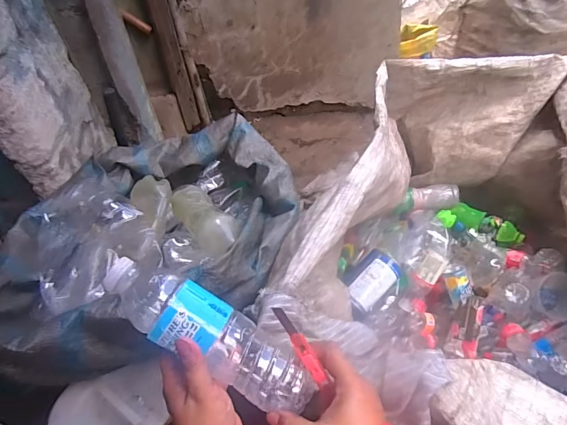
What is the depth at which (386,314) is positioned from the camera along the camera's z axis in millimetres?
1063

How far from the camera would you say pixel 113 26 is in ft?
3.733

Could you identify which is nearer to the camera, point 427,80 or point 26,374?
point 26,374

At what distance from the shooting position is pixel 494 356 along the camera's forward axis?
105.1cm

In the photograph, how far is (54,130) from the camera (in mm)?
939

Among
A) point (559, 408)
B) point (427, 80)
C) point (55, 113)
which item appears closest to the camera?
point (559, 408)

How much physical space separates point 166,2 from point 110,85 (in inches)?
36.00

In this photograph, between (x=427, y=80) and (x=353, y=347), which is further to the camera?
(x=427, y=80)

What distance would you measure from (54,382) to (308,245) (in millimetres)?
471

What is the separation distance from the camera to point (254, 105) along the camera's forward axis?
2.418 metres

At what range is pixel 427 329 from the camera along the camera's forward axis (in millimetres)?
1105

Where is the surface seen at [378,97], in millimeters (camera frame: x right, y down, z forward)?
(238, -290, 1057)

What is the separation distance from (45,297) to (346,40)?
6.693ft

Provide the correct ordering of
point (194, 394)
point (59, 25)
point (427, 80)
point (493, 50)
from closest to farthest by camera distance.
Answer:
point (194, 394) → point (59, 25) → point (427, 80) → point (493, 50)

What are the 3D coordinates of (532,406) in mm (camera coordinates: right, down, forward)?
(365, 285, 618)

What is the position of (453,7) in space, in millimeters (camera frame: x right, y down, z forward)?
(984, -1189, 2441)

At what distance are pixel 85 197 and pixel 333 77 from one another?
1802mm

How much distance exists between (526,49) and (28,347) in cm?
270.3

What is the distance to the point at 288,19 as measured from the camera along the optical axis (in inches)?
83.25

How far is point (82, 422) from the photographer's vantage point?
0.696 metres

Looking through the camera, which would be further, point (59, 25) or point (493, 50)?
point (493, 50)

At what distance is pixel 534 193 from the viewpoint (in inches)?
49.24

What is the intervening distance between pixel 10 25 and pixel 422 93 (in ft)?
3.500
